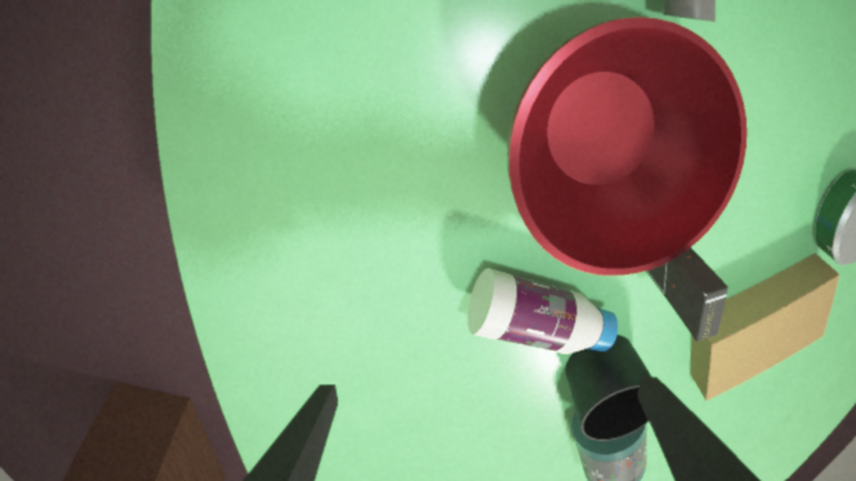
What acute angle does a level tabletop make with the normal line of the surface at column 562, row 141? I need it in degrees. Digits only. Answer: 90
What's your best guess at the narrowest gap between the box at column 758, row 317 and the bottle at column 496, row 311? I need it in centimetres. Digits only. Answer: 9
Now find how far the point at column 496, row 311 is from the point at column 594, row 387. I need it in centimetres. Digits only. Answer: 11
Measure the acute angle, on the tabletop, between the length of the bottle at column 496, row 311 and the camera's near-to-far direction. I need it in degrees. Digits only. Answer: 70
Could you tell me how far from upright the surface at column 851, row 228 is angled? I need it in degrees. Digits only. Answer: 89
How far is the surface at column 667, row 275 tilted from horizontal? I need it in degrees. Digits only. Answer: 90
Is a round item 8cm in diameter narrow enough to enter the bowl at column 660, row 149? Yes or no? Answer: yes
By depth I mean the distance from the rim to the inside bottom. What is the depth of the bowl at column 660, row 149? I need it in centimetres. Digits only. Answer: 5
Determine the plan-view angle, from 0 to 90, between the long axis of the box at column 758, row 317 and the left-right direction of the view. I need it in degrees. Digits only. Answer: 23
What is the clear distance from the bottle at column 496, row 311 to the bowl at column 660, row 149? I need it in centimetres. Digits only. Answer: 4
